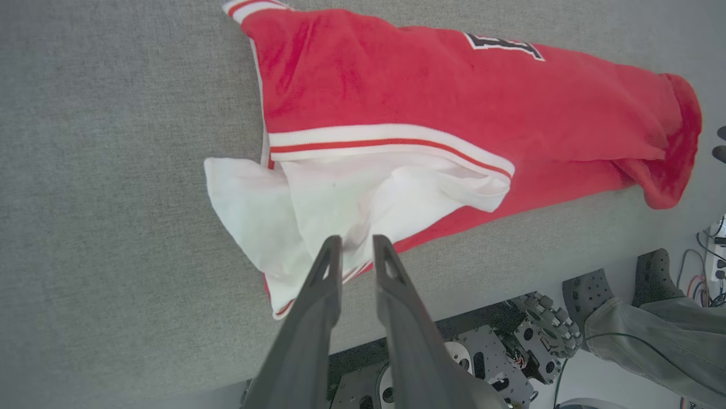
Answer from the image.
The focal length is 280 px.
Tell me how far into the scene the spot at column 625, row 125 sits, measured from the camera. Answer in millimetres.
244 millimetres
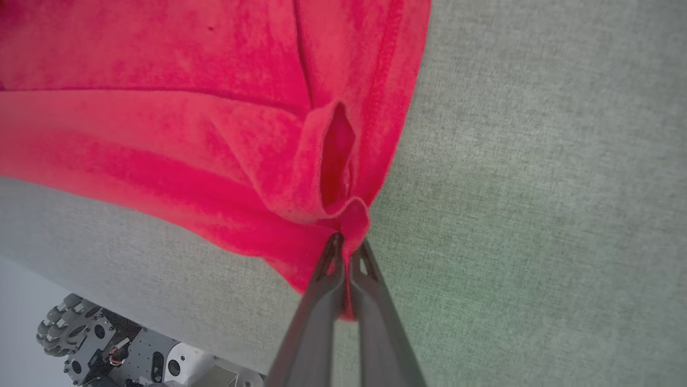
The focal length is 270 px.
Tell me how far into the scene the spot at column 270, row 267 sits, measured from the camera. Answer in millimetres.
132 millimetres
